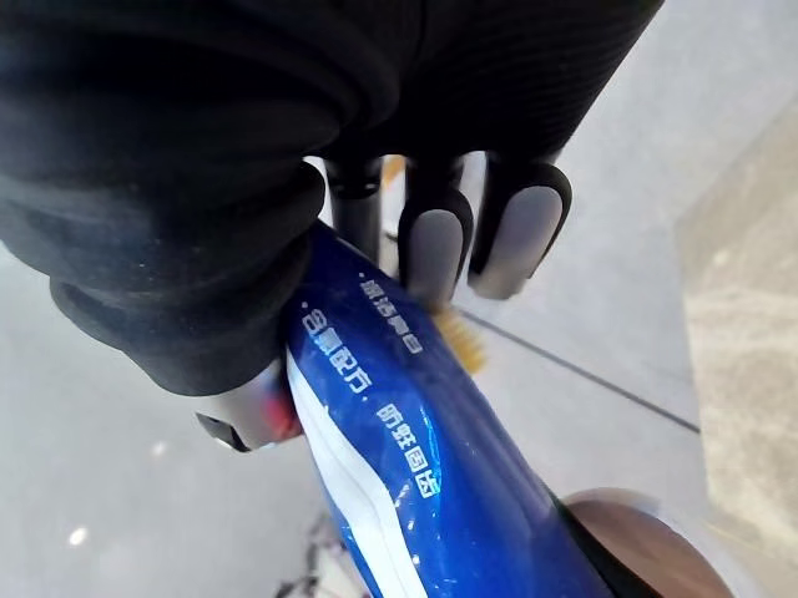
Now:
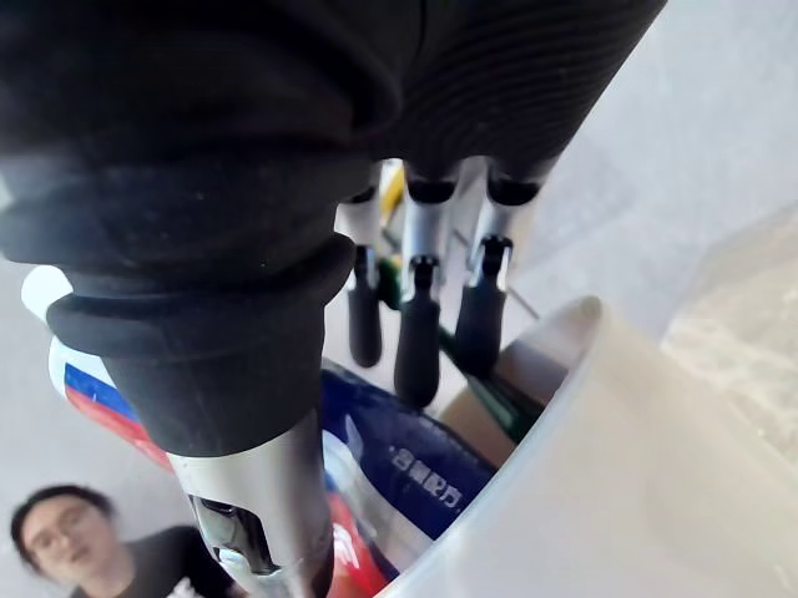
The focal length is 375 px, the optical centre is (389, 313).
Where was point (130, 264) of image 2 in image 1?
on the gripper
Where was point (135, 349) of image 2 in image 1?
on the gripper
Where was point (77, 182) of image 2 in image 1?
on the gripper
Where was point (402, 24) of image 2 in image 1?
on the gripper
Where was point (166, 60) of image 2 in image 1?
on the gripper
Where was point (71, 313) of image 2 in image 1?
on the gripper
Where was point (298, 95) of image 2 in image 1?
on the gripper
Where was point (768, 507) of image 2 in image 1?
out of view
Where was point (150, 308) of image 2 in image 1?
on the gripper
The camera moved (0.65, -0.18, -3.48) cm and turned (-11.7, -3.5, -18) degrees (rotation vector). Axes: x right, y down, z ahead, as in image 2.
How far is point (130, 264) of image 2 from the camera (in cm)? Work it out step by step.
In image 1: it moves with the camera, so can't triangulate
Depth ≈ 5.0 cm
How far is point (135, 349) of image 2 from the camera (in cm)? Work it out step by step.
In image 1: it moves with the camera, so can't triangulate
Depth ≈ 5.8 cm
